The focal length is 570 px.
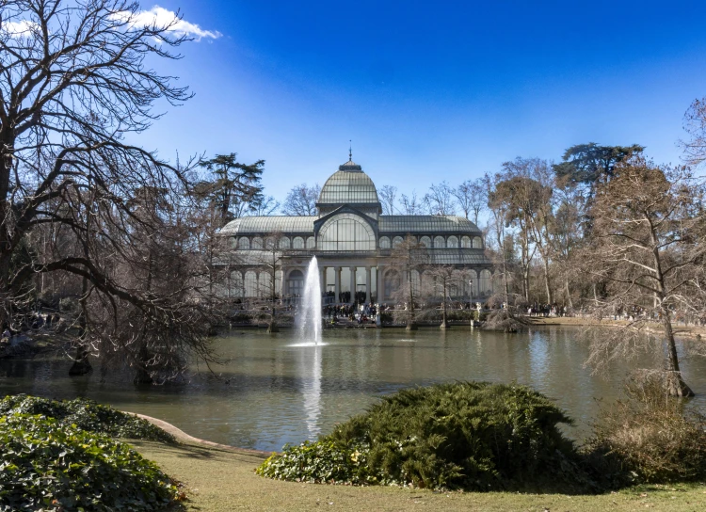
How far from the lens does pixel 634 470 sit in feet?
27.9

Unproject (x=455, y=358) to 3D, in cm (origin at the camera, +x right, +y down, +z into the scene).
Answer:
(465, 465, 2619)

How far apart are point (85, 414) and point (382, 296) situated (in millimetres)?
49742

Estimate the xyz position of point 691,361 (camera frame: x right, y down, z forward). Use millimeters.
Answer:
(13916, 4355, 23641)

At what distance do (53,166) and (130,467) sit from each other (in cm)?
577

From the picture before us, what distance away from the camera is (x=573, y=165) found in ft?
189

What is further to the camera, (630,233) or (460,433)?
(630,233)

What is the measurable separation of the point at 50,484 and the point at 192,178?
7.00m

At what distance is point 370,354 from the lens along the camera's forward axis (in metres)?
27.7

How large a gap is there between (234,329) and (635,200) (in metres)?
33.8

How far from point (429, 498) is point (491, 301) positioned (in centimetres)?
4209

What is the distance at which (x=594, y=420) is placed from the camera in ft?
40.8

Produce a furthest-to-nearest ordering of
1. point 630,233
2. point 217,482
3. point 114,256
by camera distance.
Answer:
point 630,233, point 114,256, point 217,482

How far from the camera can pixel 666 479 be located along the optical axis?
27.3 ft

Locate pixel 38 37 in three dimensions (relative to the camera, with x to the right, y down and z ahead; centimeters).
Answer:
(-514, -357, 939)

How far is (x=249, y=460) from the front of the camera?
987cm

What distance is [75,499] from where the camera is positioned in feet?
16.3

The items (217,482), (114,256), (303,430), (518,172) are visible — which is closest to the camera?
(217,482)

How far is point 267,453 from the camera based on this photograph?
431 inches

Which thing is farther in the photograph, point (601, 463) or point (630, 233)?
point (630, 233)

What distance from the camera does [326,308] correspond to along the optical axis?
52938 millimetres

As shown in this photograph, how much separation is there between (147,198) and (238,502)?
5474mm

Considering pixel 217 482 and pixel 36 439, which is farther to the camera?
pixel 217 482
